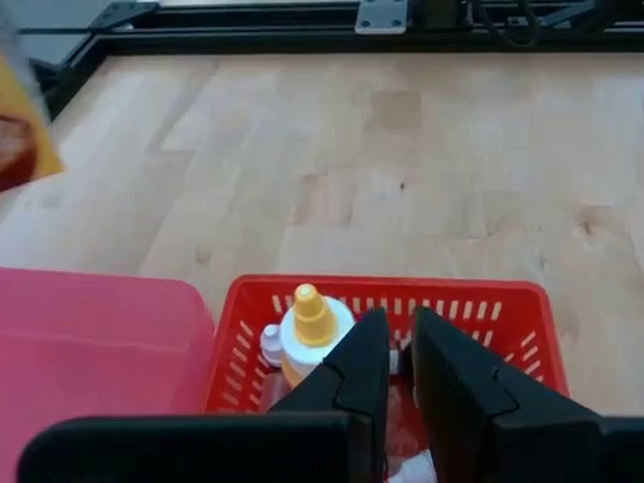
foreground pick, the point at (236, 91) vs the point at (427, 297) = The point at (427, 297)
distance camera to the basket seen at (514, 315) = 8.1 inches
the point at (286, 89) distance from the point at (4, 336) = 11.6 inches
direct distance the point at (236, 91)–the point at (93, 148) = 5.4 inches
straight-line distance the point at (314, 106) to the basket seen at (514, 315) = 10.5 inches
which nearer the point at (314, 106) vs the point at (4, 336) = The point at (4, 336)
